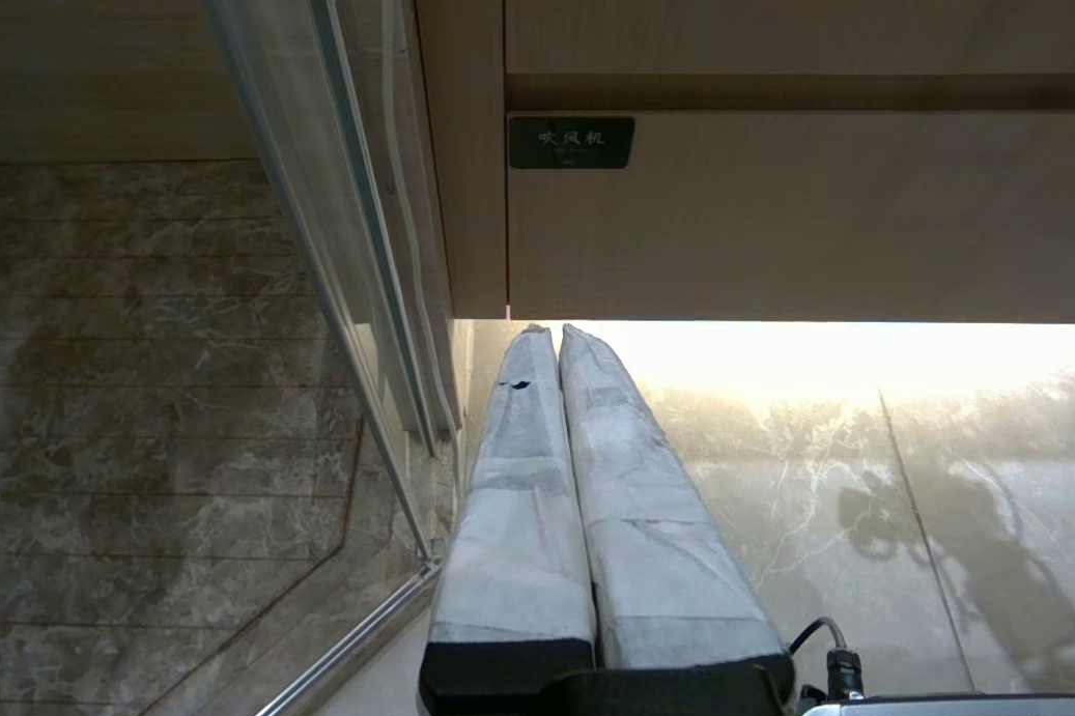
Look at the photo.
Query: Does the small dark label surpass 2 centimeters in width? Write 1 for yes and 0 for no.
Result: 1
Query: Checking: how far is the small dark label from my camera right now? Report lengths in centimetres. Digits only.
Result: 51.2
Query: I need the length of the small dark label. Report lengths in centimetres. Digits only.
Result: 9.2
